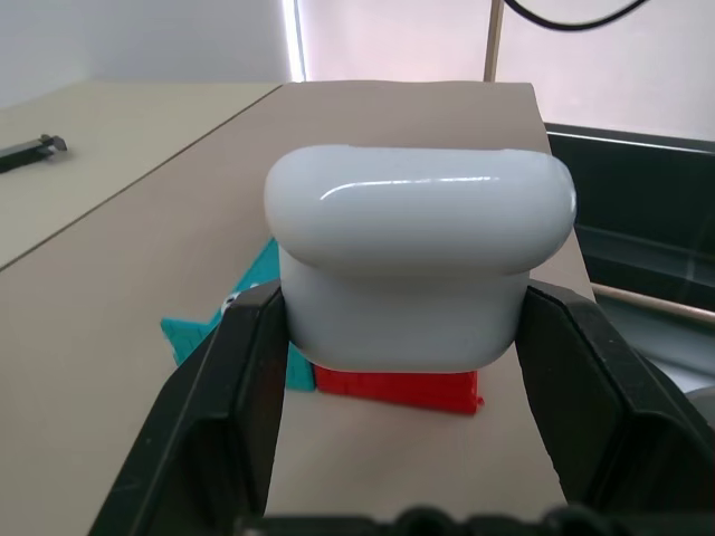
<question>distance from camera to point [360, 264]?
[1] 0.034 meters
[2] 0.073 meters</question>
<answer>2</answer>
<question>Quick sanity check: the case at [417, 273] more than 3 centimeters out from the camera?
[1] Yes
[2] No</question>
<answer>1</answer>
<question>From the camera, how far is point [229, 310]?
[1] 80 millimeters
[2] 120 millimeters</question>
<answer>1</answer>
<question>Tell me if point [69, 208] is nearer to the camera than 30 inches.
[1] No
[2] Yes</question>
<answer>2</answer>
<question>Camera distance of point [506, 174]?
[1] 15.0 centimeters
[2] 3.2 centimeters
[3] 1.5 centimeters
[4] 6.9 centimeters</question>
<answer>4</answer>
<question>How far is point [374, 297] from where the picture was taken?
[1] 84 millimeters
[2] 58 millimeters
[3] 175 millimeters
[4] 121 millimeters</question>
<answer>1</answer>
